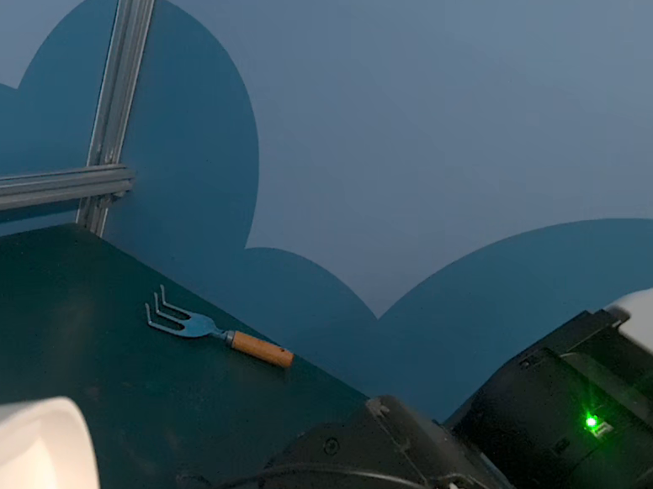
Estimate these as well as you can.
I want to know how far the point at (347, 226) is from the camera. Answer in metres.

0.781m.

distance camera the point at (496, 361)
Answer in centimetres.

75.6cm.

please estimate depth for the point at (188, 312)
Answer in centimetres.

72.6cm.

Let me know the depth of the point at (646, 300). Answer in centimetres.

27.0cm.

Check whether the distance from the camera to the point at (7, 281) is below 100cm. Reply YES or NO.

YES.

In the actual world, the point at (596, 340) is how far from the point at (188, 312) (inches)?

21.8in.

